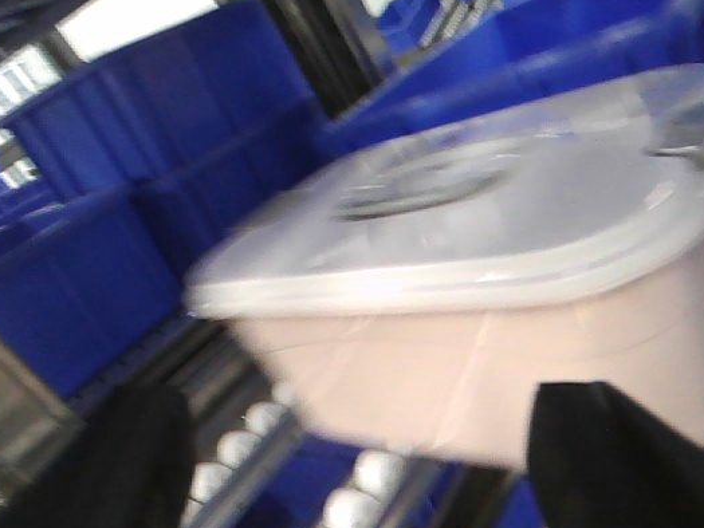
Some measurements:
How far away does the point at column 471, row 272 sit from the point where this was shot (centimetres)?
I'd say 28.6 centimetres.
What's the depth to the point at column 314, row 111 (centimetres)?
The camera is 89.1 centimetres from the point at column 314, row 111.
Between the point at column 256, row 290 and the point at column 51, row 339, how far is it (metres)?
That's roughly 0.460 metres.
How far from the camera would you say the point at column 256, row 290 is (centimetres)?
Around 38.2 centimetres.
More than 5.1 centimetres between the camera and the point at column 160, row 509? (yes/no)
yes
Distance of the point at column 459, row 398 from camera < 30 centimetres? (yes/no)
no
